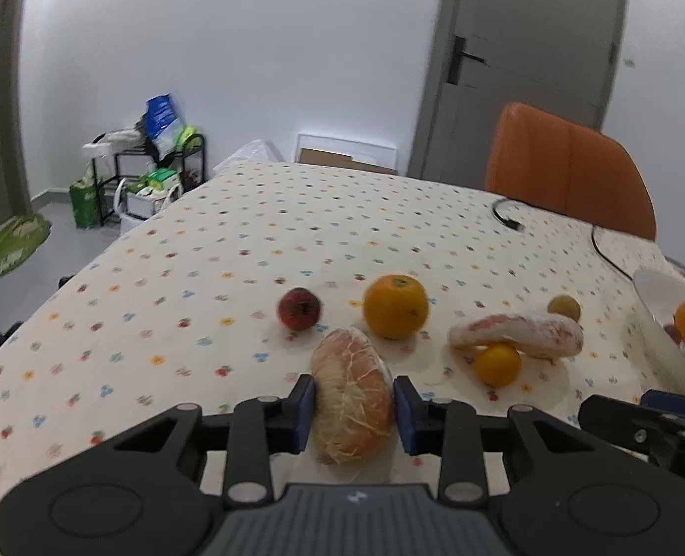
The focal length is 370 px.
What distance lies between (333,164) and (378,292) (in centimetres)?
151.1

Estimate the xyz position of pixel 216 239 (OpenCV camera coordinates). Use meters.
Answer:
(-0.103, -0.032, 0.289)

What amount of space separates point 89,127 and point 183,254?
218.7cm

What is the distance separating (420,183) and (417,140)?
120.4 cm

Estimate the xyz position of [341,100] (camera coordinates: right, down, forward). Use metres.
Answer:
(-0.011, -0.801, 1.533)

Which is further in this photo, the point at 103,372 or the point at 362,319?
the point at 362,319

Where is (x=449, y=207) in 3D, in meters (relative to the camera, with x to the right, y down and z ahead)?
(0.127, -0.085, 0.422)

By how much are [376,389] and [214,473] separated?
2.92 inches

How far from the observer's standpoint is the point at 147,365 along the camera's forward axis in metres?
0.170

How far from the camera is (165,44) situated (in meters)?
1.433

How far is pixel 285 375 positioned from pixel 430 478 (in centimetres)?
8.7

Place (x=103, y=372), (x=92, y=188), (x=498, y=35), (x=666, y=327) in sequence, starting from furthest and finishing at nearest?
(x=92, y=188)
(x=498, y=35)
(x=666, y=327)
(x=103, y=372)

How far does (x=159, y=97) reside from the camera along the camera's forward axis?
145.1 centimetres

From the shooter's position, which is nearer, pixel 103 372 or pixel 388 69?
pixel 103 372

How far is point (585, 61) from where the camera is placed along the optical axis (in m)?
1.214

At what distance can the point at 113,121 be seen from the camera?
1662mm

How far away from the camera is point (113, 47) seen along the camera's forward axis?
56.46 inches

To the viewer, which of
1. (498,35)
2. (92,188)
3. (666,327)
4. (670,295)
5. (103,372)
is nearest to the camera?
(103,372)

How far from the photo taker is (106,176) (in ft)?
5.793

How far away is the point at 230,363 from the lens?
181 mm

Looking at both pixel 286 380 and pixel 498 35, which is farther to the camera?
pixel 498 35

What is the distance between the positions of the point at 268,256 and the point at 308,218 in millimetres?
82

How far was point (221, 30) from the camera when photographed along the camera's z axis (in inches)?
54.81
